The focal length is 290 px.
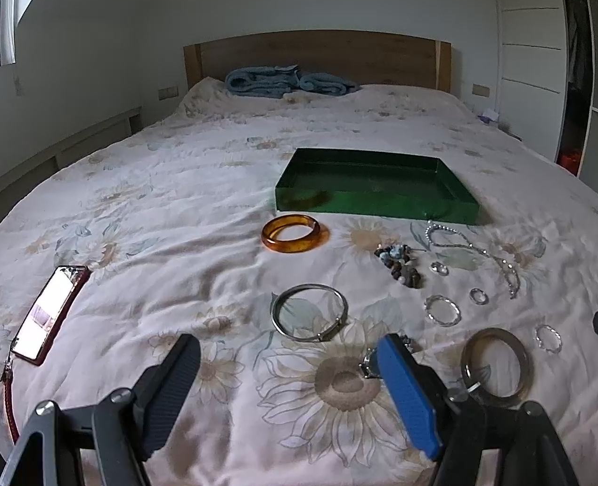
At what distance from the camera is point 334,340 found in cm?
23.7

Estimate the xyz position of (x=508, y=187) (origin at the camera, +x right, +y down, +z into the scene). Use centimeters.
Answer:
(44.2, -12.4, 48.9)

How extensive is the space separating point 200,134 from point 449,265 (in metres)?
0.918

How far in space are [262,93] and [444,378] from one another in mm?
1612

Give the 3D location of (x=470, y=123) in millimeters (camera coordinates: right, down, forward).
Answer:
(809, -575, 1115)

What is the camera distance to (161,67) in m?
1.687

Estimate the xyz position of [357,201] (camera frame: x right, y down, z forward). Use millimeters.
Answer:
(80, -56, 388)

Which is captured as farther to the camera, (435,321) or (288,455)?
(435,321)

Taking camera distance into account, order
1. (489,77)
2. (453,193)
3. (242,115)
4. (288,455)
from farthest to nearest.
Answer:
(489,77) → (242,115) → (453,193) → (288,455)

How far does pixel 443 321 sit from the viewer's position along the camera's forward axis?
0.239 m

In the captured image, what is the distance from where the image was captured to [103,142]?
149.0cm

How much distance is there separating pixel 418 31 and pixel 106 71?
2.138 m

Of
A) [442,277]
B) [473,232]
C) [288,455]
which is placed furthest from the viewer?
[473,232]

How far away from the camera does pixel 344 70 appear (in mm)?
1659

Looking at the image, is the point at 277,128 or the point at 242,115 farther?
the point at 242,115

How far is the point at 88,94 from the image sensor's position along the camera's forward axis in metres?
1.257

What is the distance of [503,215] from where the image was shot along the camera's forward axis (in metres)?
0.397

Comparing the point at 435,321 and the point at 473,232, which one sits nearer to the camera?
the point at 435,321

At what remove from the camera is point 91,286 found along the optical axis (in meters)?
0.301

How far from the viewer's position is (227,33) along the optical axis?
1577 millimetres

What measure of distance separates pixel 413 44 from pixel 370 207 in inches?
74.22

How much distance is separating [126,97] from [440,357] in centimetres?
230.2

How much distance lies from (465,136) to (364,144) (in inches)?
18.92
